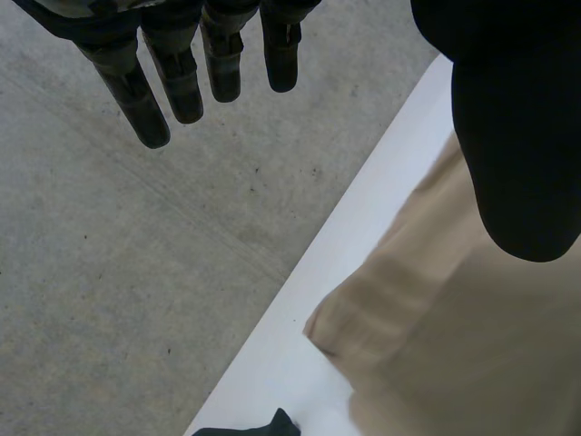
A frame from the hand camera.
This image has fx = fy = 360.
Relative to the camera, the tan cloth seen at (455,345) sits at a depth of 9.4 in.
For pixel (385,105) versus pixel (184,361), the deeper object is pixel (385,105).
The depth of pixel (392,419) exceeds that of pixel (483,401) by 1.5 in.
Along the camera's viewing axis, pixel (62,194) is 22.2 in out.
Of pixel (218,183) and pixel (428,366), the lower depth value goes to pixel (428,366).
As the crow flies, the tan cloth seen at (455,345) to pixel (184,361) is 19.0 in.
